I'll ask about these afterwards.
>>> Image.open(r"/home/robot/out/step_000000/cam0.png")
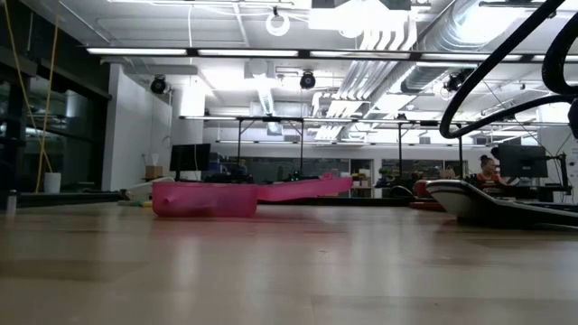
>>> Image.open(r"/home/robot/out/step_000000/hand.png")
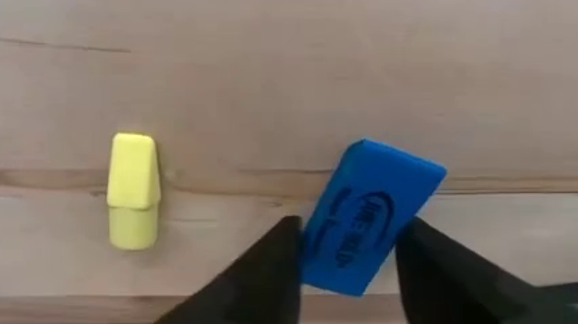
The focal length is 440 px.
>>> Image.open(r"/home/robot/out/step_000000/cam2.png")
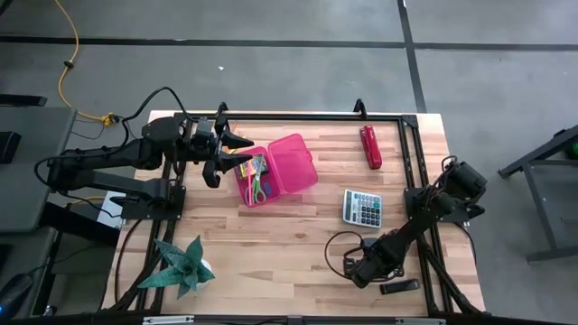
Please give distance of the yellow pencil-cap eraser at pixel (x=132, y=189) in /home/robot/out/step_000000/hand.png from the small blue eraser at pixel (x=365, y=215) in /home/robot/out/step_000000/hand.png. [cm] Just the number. 5.2
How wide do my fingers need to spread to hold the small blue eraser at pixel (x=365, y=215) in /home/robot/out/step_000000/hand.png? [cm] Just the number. 2.0
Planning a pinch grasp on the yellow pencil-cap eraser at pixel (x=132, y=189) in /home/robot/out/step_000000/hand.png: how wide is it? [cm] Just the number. 1.2
